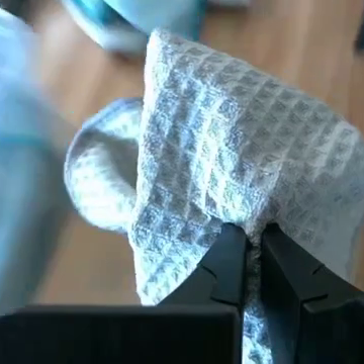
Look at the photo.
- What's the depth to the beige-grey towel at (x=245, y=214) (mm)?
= 99
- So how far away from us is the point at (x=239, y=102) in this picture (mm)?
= 110
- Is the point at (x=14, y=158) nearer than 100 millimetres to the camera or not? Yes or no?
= No.
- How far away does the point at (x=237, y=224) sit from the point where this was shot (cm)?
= 10.2
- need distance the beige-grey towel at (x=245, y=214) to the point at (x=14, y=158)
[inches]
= 6.9
